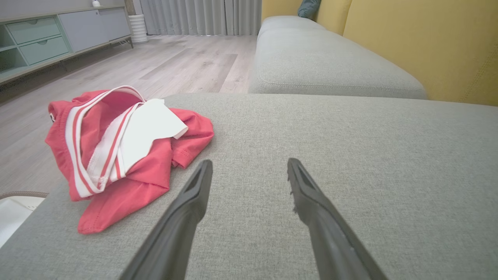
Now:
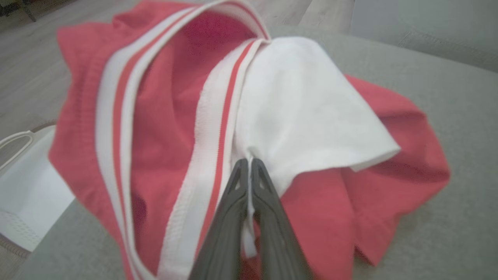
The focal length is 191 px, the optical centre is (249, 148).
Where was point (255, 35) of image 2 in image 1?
[140, 100]
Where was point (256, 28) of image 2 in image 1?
[140, 97]
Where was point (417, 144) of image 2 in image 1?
[199, 123]
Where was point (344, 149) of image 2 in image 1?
[168, 130]
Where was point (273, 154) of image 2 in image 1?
[142, 138]
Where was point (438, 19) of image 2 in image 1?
[277, 74]
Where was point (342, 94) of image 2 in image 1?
[168, 113]
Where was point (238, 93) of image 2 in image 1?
[129, 121]
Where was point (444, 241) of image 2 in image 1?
[219, 156]
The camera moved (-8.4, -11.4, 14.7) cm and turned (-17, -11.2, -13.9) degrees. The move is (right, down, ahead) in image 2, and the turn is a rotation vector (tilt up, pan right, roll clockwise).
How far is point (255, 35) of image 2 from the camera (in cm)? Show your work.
In image 1: (140, 100)
Lens distortion: small
With the camera's turn undone = (140, 100) rotated by (17, 11.2, 13.9) degrees = (195, 17)
Shift in x = 195 - 255 = -60 px
Pixels from centre = 195 - 249 = -54 px
Depth = (focal length * move right - pixels from centre * move ahead) / shift = (191 * (-8.4) - (-54) * 14.7) / (-60) = (-1604.4 - (-793.8)) / (-60) = -810.6 / (-60) = 13.5 cm
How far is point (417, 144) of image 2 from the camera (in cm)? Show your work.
In image 1: (199, 123)
Lens distortion: too large to triangulate
Depth by eye: about 9.2 cm
